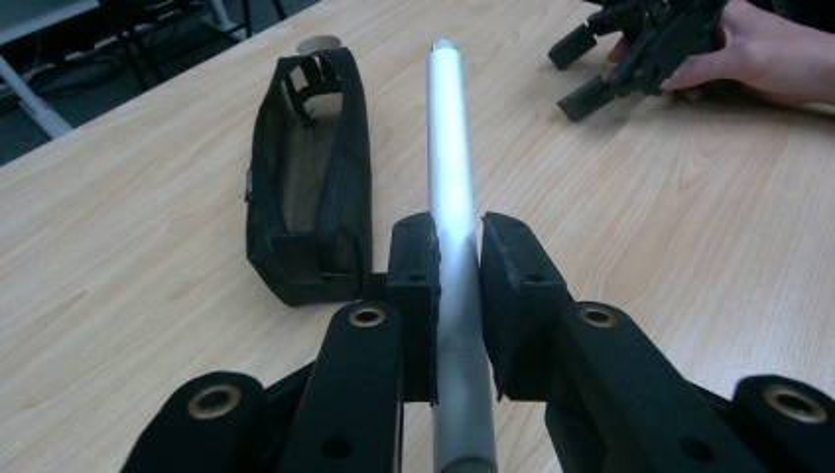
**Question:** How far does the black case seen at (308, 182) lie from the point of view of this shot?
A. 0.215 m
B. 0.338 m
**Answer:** B.

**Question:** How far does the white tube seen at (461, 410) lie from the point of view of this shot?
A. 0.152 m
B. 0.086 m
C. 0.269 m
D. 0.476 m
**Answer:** B.

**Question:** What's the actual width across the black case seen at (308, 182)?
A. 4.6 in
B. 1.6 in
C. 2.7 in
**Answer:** C.

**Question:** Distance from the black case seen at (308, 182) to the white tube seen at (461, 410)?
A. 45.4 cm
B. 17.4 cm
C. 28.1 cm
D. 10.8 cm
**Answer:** C.

